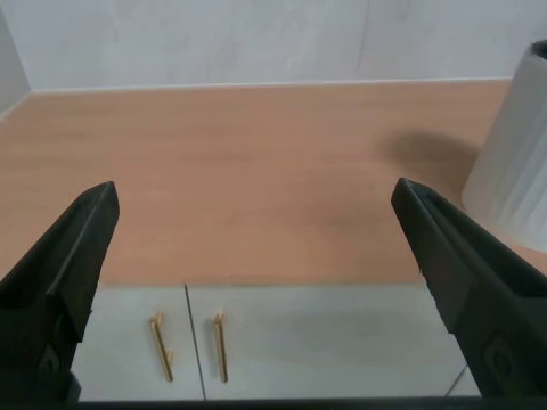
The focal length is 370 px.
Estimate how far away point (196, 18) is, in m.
0.800
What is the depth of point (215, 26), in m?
0.810
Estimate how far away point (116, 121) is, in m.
0.749
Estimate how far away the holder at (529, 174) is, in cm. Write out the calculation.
True size ~ 22.3 cm
Edges: (529, 47), (529, 247)
Apparent size = 247 - 47 = 200 px
Depth = focal length * true size / apparent size = 370 * 22.3 / 200 = 41.3 cm
